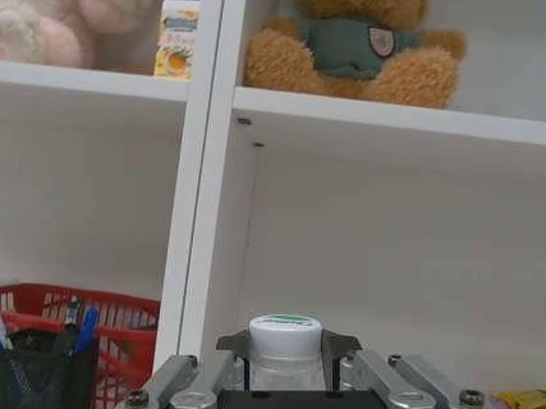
The surface at column 51, row 192 — depth?
(a) 665 mm
(b) 440 mm
Answer: a
What distance separates the surface at column 398, row 304 from the camera?
(a) 322 mm
(b) 631 mm
Answer: b
How much farther into the scene does the surface at column 518, row 373 lie than the surface at column 269, row 99?
(a) 206 mm
(b) 394 mm
(c) 1436 mm
(d) 752 mm
Answer: a
What's the depth to the surface at column 422, row 240?
(a) 424 mm
(b) 284 mm
(c) 632 mm
Answer: c
Depth of the surface at column 441, row 69 from the viewer?
(a) 200 mm
(b) 955 mm
(c) 437 mm
(d) 2087 mm
Answer: c
What's the distance from my viewpoint to the surface at column 367, row 308?
(a) 633 mm
(b) 1303 mm
(c) 308 mm
Answer: a
